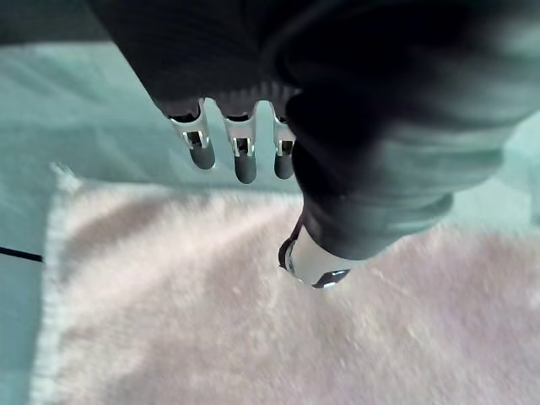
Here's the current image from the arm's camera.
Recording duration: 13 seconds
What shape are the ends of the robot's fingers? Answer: The finger ends are rounded.
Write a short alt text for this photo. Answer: A dark robotic hand with metal-and-grey fingers hovers over a fuzzy pale cloth on a greenish surface.
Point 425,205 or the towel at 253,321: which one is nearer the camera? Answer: Point 425,205.
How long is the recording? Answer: The recording is 13 seconds long.
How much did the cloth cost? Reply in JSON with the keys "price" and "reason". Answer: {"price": null, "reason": "The photo does not show what the cloth cost."}
